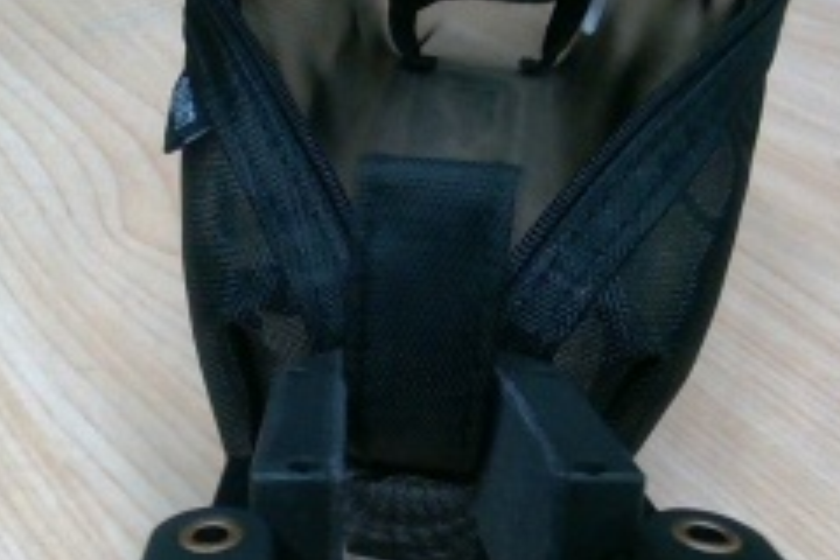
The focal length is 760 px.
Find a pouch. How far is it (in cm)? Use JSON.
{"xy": [439, 295], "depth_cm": 8.7}
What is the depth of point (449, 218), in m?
0.08
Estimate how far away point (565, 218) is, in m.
0.09
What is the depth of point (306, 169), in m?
0.09
